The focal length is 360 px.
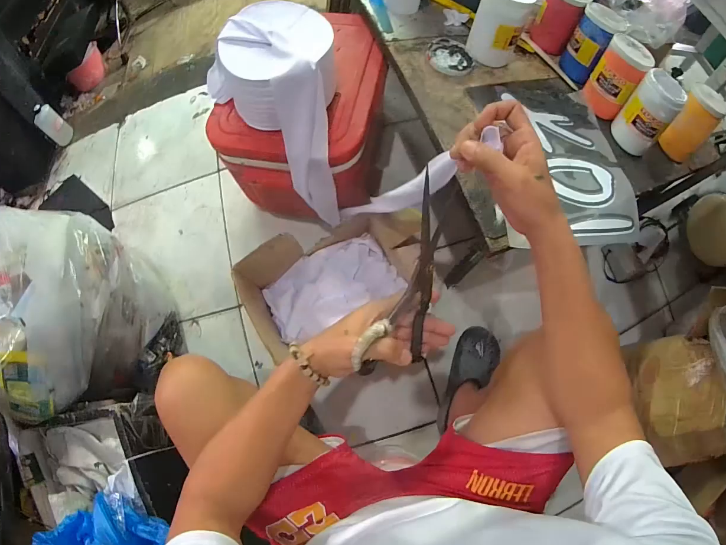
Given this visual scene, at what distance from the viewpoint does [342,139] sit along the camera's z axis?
2.038 feet

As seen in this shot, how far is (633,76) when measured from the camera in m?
0.428

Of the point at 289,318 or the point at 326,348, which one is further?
the point at 289,318

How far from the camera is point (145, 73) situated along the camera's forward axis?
3.677 ft

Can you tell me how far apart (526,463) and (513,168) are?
39.1 centimetres

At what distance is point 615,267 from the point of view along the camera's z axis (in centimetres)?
84.3

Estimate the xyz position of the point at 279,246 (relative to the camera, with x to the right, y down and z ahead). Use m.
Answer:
(-0.151, -0.047, 0.648)

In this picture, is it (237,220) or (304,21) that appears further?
(237,220)

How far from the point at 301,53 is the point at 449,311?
0.644 metres

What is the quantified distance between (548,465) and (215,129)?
799mm

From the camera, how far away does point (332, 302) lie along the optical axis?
719mm

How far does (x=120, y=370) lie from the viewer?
645mm

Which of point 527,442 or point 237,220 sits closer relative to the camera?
point 527,442

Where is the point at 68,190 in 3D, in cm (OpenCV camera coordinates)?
(-102.8, -25.2, 92.7)

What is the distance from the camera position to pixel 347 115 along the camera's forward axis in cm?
63.0

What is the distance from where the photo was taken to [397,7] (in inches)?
23.88

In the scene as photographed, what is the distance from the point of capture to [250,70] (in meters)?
0.490

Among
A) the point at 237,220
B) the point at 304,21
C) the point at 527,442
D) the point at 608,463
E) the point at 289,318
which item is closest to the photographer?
the point at 608,463

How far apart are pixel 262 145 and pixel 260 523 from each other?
62.2cm

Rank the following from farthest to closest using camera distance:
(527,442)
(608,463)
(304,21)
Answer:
(304,21)
(527,442)
(608,463)

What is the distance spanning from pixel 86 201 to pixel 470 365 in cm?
121.3

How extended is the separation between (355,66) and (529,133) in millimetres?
510

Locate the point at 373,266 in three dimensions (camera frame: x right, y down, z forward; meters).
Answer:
(0.023, -0.014, 0.777)
